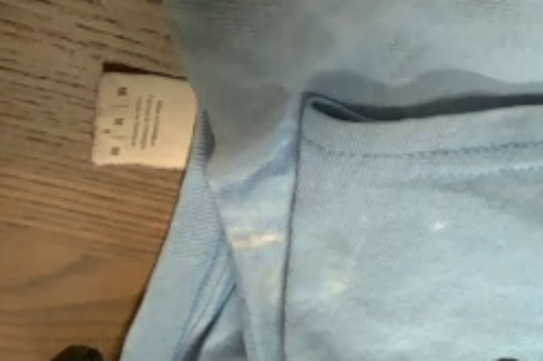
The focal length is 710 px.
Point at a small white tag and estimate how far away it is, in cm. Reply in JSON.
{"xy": [147, 106], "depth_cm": 16.6}
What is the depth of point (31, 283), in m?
0.203
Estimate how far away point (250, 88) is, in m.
0.159
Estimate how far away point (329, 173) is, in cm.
17.1
